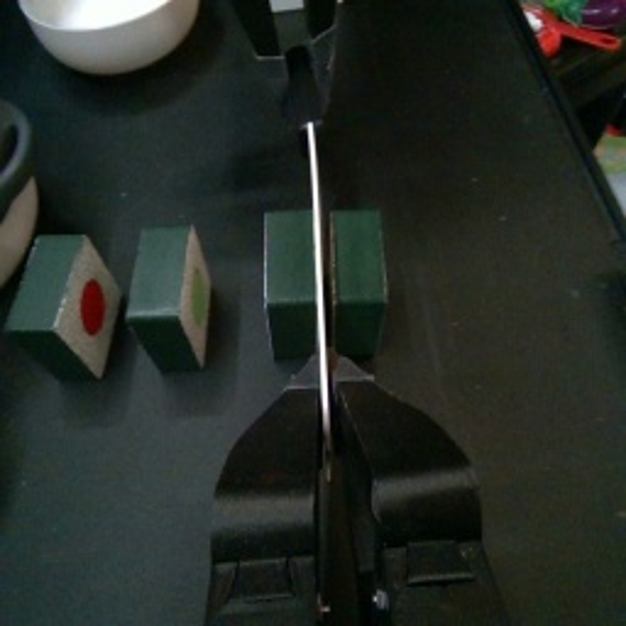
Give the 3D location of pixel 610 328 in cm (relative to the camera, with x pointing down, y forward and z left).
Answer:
(0.5, 18.7, -14.6)

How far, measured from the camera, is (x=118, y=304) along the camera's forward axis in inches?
7.85

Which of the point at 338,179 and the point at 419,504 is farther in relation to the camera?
the point at 338,179

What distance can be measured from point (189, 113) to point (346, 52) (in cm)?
11.8

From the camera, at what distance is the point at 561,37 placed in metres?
0.542

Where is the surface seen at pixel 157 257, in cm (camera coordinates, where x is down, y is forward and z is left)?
(-1.9, 16.2, 6.6)

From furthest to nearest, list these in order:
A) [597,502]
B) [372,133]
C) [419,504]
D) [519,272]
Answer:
[372,133], [519,272], [597,502], [419,504]

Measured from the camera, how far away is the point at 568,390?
175 millimetres

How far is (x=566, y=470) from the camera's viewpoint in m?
0.162

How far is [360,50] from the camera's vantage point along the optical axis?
28.1cm

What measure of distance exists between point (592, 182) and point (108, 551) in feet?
0.950

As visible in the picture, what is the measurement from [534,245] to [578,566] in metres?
0.119

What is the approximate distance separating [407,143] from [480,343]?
0.360 feet

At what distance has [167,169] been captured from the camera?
0.787 ft

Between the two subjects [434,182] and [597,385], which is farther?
[434,182]

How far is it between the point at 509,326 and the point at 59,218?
0.256 metres

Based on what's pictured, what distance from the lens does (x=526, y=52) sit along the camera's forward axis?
273 mm

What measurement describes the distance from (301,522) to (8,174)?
0.182m

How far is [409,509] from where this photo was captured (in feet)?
0.234

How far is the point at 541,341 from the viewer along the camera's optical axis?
0.185 metres

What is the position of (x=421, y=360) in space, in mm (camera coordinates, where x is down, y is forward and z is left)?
(16, 183, -51)

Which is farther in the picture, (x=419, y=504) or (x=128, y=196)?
(x=128, y=196)

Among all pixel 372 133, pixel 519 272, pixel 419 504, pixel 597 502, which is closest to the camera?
pixel 419 504
